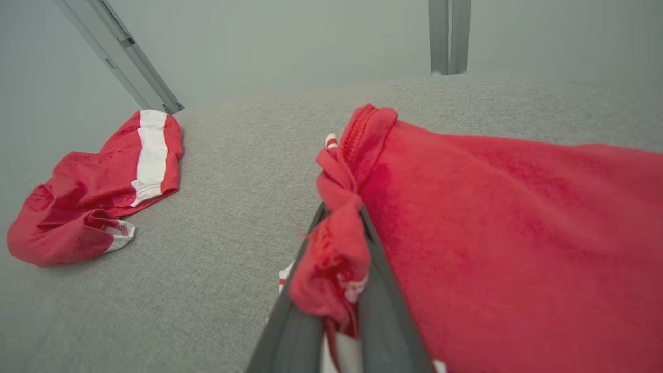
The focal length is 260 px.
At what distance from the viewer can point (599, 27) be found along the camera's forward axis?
0.421 m

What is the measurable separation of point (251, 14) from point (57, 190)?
603mm

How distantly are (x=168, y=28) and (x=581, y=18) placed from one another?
1.050 m

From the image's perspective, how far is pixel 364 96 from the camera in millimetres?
321

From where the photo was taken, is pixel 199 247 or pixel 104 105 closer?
pixel 199 247

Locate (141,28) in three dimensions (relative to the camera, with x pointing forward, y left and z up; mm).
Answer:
(833, 638, 530)

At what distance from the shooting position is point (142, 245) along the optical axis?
0.235 metres

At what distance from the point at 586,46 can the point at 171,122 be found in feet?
2.431

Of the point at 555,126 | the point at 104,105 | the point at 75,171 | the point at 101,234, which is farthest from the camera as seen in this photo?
the point at 104,105

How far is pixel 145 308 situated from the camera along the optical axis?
18.7cm

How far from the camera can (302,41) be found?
0.664 metres

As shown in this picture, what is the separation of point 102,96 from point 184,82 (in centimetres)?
26.5

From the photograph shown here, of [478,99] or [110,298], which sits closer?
[110,298]

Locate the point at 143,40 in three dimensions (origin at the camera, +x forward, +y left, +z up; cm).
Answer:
(87.1, 65.7, 51.2)

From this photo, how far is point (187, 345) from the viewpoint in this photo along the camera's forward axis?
0.158m

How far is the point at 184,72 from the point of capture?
91.2 cm

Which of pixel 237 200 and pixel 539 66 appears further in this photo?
pixel 539 66

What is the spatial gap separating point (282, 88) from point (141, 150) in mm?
534

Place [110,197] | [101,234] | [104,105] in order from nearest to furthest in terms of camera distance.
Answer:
[101,234]
[110,197]
[104,105]

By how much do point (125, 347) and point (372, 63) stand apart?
674mm

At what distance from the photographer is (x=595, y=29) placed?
42.5cm

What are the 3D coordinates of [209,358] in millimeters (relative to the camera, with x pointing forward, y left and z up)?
(148, 72, -102)

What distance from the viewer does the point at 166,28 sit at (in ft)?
2.614
